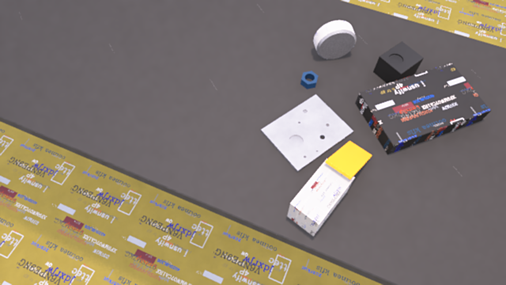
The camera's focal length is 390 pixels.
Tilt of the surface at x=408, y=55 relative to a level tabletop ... 0 deg
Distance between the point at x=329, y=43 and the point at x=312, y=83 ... 90 millimetres
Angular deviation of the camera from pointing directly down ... 30 deg
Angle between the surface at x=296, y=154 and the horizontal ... 0 deg
